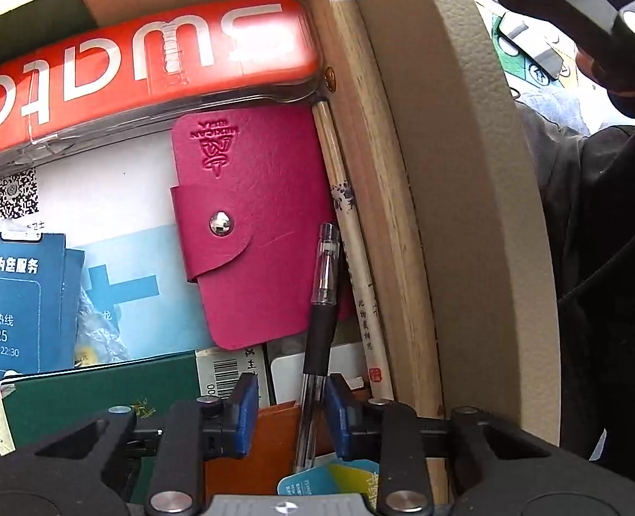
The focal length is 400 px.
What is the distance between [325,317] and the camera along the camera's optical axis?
0.537 ft

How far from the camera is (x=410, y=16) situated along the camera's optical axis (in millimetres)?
108

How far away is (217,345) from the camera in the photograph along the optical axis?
0.158 metres

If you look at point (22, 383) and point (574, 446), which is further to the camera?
point (574, 446)

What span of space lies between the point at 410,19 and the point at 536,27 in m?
0.812

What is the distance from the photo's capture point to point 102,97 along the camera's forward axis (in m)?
0.147

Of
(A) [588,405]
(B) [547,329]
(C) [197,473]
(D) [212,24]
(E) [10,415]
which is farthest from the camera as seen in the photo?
(A) [588,405]

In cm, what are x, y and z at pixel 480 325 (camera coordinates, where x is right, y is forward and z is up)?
(4.8, 11.0, -1.9)

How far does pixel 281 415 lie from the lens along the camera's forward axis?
16.2 centimetres

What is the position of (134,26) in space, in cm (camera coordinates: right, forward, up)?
(-8.2, 15.0, 10.9)

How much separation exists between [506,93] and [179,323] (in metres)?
0.154

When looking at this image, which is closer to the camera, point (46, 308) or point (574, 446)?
point (46, 308)

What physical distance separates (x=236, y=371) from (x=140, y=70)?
0.138 metres

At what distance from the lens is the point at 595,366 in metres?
0.338

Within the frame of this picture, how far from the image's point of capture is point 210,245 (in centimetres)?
15.6

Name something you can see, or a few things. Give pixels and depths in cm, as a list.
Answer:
- open wooden drawer (397, 226): 14.1 cm
- green booklet (101, 388): 14.3 cm
- red Swatch case (107, 66): 14.7 cm
- patterned mat (533, 66): 61.1 cm
- black pen (320, 334): 16.3 cm
- pink card wallet (253, 226): 16.4 cm

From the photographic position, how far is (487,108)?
9.3 cm

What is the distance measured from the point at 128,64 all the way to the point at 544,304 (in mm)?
181
